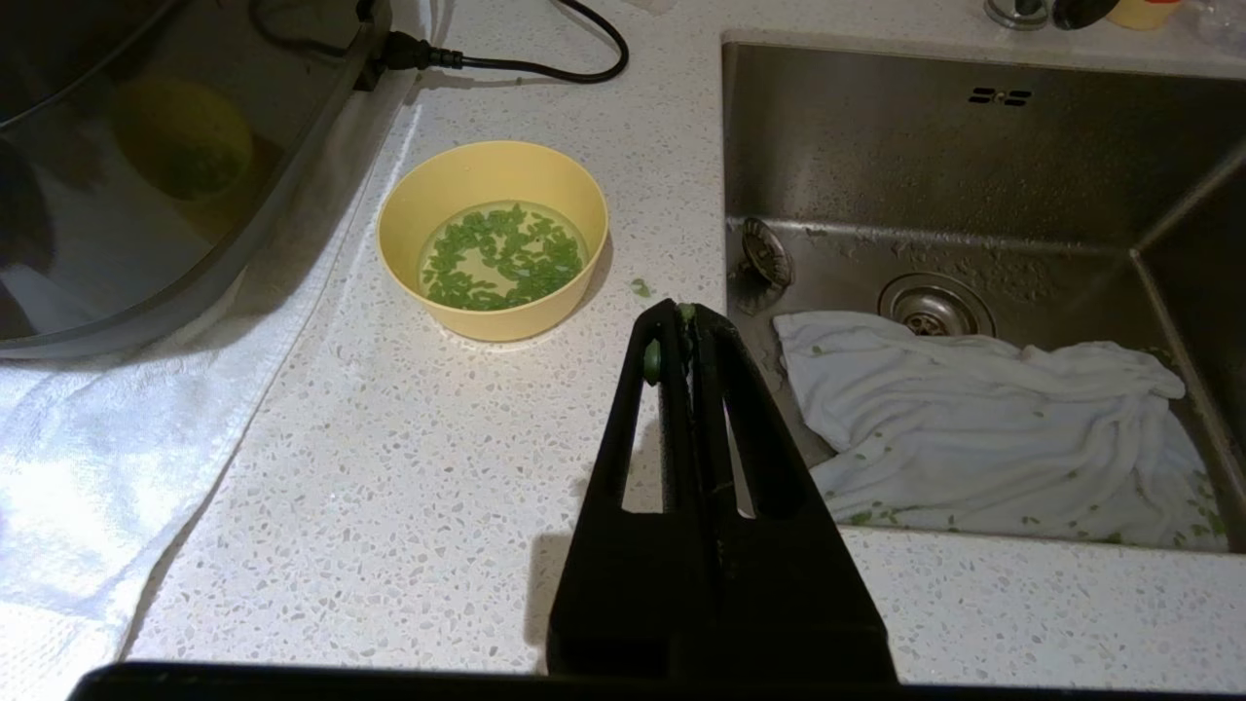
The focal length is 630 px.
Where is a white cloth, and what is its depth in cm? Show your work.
Pixel: (997, 439)
Opposite edges: (802, 413), (1192, 446)
Apparent span = √((1192 − 802)² + (446 − 413)²) = 391 px
True span ≈ 29.9 cm
Distance = focal length × true span / apparent span = 630 × 29.9 / 391 = 48.2 cm
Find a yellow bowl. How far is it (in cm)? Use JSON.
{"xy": [491, 171], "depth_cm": 35.3}
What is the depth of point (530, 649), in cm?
26.7
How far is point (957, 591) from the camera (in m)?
0.282
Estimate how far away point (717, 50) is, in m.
0.446
